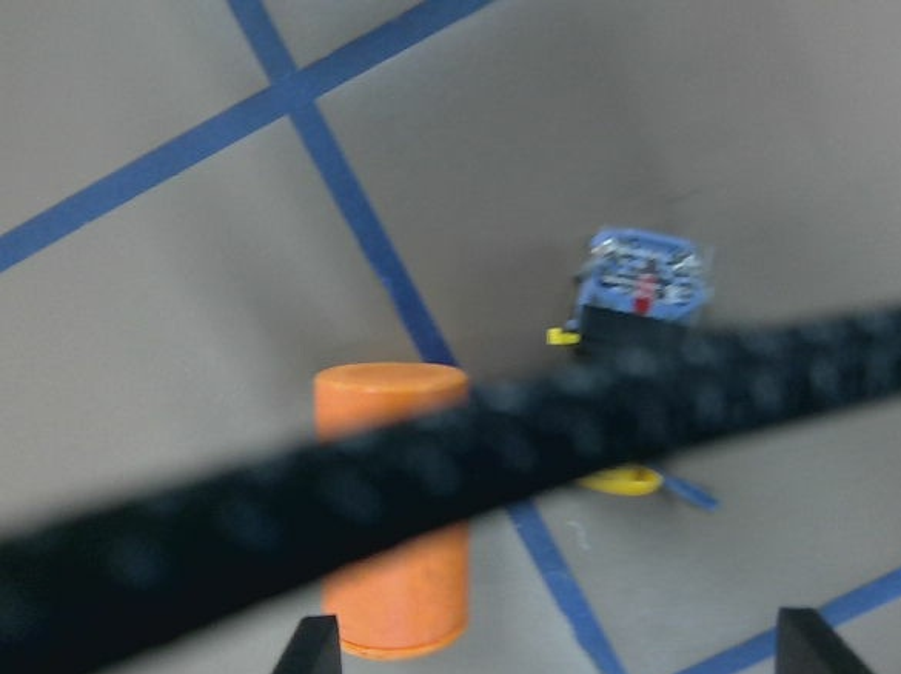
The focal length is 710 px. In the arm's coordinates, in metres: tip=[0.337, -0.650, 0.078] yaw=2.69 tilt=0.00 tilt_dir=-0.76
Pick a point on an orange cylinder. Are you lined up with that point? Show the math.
Orange cylinder: at (398, 600)
Spot straight below the gripper: (536, 512)
Error right in the picture ≈ -0.041 m
Error up in the picture ≈ -0.011 m
Picture right, in the arm's axes = (cos(yaw), sin(yaw)) = (cos(2.69), sin(2.69)) = (-0.900, 0.436)
Picture up, in the arm's axes = (-sin(yaw), cos(yaw)) = (-0.436, -0.900)
Move = error right · picture right + error up · picture up = -0.041 · (-0.900, 0.436) + (-0.011) · (-0.436, -0.900) = (0.042, -0.008) m
Target = tip + move = (0.337, -0.650) + (0.042, -0.008) = (0.379, -0.658) m
Distance to move = √(0.042² + (-0.008)²) = 0.043 m
Lined up (within 0.02 m)? 0.043 ≥ 0.02, so no
